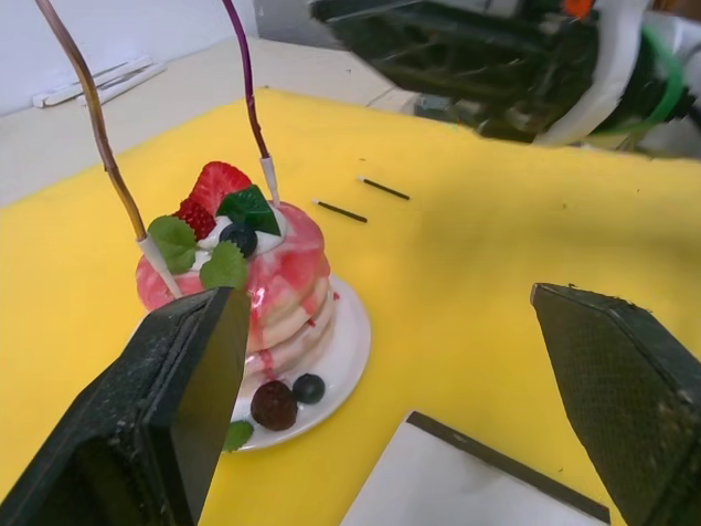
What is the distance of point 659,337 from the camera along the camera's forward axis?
6.8cm

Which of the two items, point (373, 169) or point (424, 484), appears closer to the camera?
point (424, 484)

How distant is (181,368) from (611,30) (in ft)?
0.616

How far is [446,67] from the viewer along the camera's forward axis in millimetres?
150

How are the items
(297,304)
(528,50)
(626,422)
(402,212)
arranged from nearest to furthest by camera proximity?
(626,422) → (528,50) → (297,304) → (402,212)

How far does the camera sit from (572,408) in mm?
86

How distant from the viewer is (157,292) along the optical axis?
0.597ft

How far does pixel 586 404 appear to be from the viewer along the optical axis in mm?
80

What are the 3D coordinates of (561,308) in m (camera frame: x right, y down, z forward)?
(0.043, 0.009, 0.090)

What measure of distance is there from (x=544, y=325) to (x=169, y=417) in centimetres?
7.9

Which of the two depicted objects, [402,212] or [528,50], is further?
[402,212]

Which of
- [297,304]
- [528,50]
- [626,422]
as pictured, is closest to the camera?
[626,422]

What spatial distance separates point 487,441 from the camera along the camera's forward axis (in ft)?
0.638

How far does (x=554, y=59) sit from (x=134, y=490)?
0.178 metres

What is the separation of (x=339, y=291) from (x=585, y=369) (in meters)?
0.180

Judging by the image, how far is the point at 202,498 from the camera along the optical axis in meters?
0.069

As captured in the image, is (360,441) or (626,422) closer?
(626,422)

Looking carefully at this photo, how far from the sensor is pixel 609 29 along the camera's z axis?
0.533 feet

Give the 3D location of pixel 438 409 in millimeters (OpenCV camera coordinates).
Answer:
(42, 70, 208)

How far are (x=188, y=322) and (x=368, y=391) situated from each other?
0.521 ft

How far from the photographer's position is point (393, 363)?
0.760 ft

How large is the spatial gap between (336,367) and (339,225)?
5.37 inches

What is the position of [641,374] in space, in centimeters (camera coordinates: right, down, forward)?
(4.4, 1.7, 6.5)
